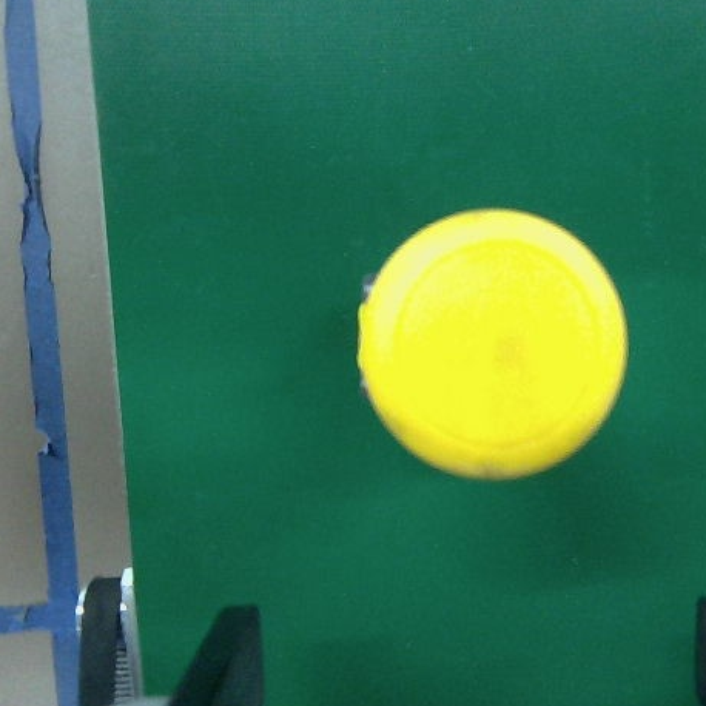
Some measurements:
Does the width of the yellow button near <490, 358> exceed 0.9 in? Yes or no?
yes
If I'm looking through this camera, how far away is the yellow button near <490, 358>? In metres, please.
0.14 m from the camera.
